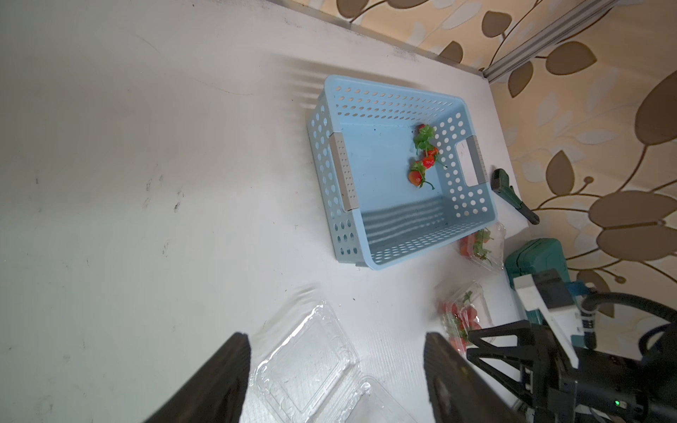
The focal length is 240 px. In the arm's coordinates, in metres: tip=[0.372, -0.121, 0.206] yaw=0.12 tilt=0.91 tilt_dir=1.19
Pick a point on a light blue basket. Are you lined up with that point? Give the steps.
Light blue basket: pixel (391, 221)
Where the gripper would land if lowered straight down: (243, 310)
Offset right in the image ≈ 0.212 m
Offset up in the image ≈ 0.116 m
Image right, in the arm's axes = (cos(yaw), sin(yaw)) = (cos(0.12), sin(0.12)) = (0.993, 0.120)
Image up, in the arm's axes = (-sin(yaw), cos(yaw)) = (-0.120, 0.993)
Move = offset right · image right + offset up · image up = 0.212 · (0.993, 0.120) + 0.116 · (-0.120, 0.993) = (0.197, 0.141) m
New position = tip + move = (0.372, -0.121) + (0.197, 0.141) = (0.569, 0.020) m
Length of the move = √(0.197² + 0.141²) = 0.242 m
Lined up (within 0.02 m)? 0.242 ≥ 0.02, so no
